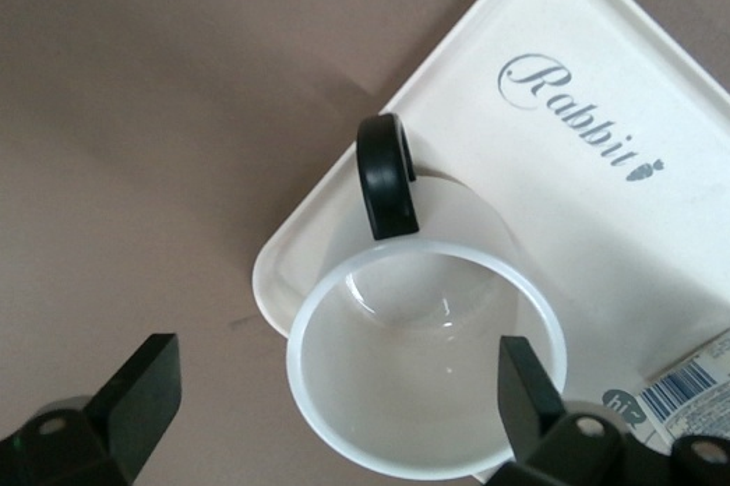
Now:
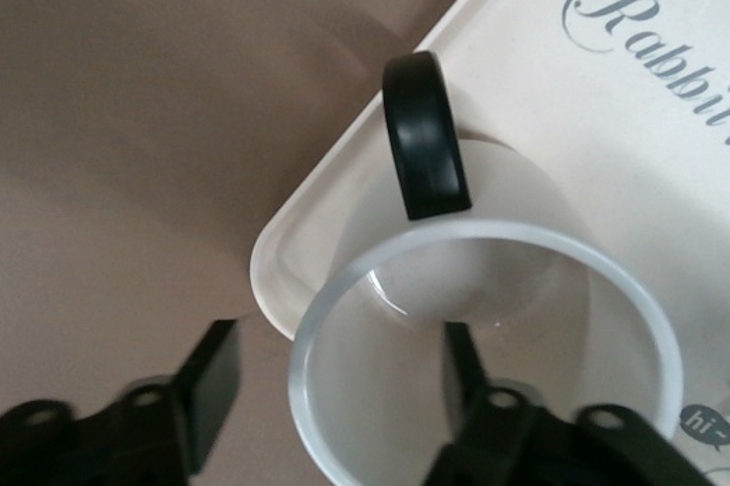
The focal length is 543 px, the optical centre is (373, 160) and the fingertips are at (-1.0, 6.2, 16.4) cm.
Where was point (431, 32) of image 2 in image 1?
[398, 93]
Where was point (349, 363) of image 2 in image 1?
[332, 351]
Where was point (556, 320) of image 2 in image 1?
[495, 321]
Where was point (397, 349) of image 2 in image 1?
[372, 344]
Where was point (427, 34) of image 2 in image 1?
[394, 94]
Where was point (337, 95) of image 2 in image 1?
[324, 139]
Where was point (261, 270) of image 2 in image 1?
[261, 279]
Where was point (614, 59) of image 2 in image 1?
[539, 114]
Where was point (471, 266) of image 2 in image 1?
[429, 275]
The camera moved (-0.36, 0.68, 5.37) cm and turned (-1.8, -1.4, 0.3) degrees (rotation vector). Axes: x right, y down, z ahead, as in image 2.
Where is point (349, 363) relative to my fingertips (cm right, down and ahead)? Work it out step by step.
Same point in image 1: (332, 351)
Lens distortion: small
Without the rotation = (332, 351) rotated by (1.8, 1.4, -0.3) degrees = (347, 332)
Parallax in y = 332 - 363 = -31 px
Pixels from centre = 332 - 160 = 172 px
Depth = (focal length * move down - pixels from centre * move ahead) / parallax = (543 * 0.68 - 172 * 5.37) / (-31) = (369.24 - 923.64) / (-31) = -554.4 / (-31) = 17.9 cm
Right of the camera = (x - centre x) * depth / focal length = (349 - 373) * 17.9 / 543 = -0.8 cm
Down from the camera = (y - centre y) * depth / focal length = (363 - 160) * 17.9 / 543 = 6.7 cm
Offset = (right, down, depth) - fingertips = (-0.8, 6.7, 17.9) - (-1.0, 6.2, 16.4) = (0.2, 0.5, 1.5) cm
Between the fingers? maybe
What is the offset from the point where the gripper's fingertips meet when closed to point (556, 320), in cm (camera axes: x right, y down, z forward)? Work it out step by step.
Same point in image 1: (495, 321)
Lens distortion: small
Without the rotation = (495, 321) rotated by (1.8, 1.4, -0.3) degrees = (509, 303)
Parallax in x = 509 - 556 = -47 px
Pixels from centre = 509 - 373 = 136 px
Depth = (focal length * move right - pixels from centre * move ahead) / parallax = (543 * (-0.36) - 136 * 5.37) / (-47) = (-195.48 - 730.32) / (-47) = -925.8 / (-47) = 19.7 cm
Right of the camera = (x - centre x) * depth / focal length = (556 - 373) * 19.7 / 543 = 6.6 cm
Down from the camera = (y - centre y) * depth / focal length = (320 - 160) * 19.7 / 543 = 5.8 cm
Offset = (right, down, depth) - fingertips = (6.6, 5.8, 19.7) - (-1.0, 6.2, 16.4) = (7.6, -0.4, 3.3) cm
Between the fingers? no
